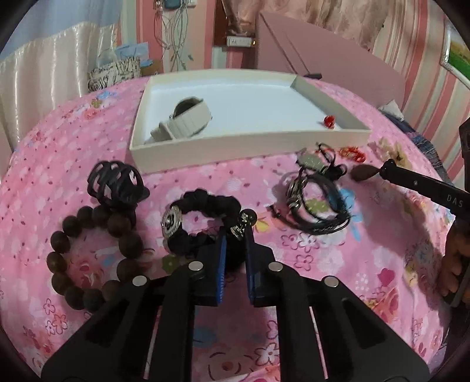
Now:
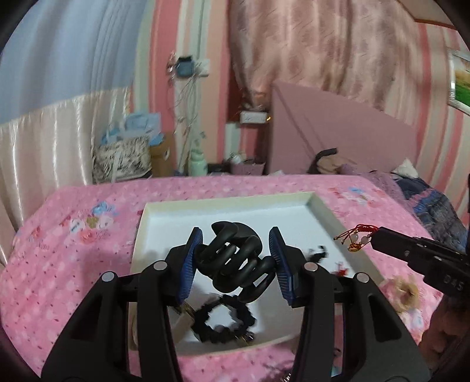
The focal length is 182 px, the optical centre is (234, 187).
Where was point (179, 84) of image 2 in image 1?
[167, 15]
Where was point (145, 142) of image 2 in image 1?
[137, 61]
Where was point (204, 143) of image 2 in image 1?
[192, 64]
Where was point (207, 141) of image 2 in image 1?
[194, 63]
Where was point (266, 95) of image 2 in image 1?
[252, 24]
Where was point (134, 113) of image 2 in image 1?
[122, 45]
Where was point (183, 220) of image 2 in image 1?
[182, 90]
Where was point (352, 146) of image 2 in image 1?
[336, 75]
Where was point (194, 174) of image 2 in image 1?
hidden
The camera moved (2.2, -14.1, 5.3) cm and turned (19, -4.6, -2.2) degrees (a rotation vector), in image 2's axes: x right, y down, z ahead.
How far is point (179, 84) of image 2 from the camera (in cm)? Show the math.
Match in image 1: (167, 15)
Lens distortion: too large to triangulate
Depth by eye ≈ 82.7 cm
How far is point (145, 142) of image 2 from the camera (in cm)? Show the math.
Match in image 1: (137, 61)
Lens distortion: too large to triangulate
Depth by eye ≈ 62.6 cm
